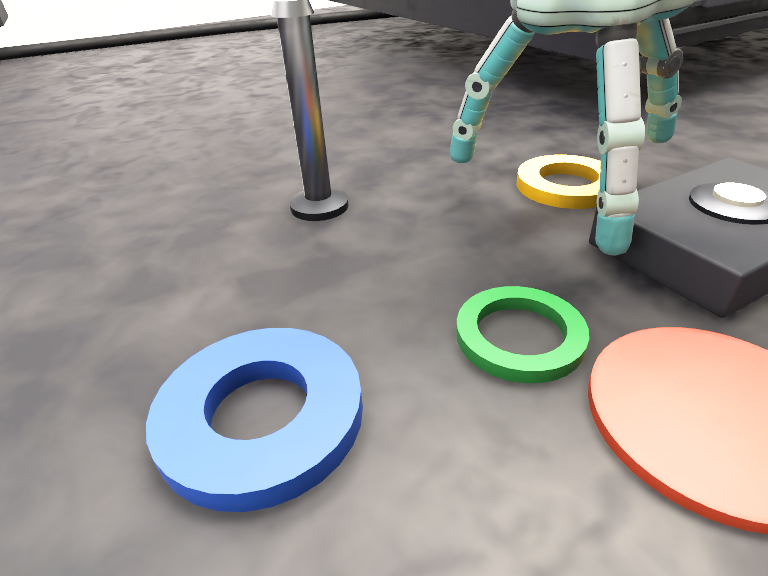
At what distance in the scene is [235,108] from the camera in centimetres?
59.3

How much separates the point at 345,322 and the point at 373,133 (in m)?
0.291

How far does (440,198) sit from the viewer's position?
0.380 m

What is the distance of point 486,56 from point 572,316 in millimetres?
177

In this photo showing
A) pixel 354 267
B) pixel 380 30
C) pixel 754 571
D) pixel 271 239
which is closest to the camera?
pixel 754 571

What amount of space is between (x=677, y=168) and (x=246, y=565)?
415 millimetres

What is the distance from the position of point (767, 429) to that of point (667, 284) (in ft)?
0.332

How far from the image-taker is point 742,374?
21.7cm

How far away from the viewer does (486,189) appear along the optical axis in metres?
0.389

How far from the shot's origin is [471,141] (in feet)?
1.195

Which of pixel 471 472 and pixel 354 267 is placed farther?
pixel 354 267

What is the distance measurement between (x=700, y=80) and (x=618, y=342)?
52.3 cm

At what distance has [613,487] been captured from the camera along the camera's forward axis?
0.186 m

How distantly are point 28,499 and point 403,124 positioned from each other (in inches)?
17.40

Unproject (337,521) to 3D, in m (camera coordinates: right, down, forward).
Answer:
(-0.017, 0.085, 0.180)

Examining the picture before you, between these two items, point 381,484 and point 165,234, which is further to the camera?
point 165,234

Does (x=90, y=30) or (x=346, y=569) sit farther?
(x=90, y=30)

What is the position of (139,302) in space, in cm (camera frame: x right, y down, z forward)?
(-14.4, 0.9, 29.2)

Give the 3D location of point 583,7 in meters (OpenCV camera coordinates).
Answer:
(0.097, -0.136, 0.241)

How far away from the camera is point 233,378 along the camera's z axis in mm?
230

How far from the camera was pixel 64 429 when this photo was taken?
220mm

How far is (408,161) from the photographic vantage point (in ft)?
1.446

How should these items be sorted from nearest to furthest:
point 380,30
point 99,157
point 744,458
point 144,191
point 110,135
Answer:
point 744,458, point 144,191, point 99,157, point 110,135, point 380,30
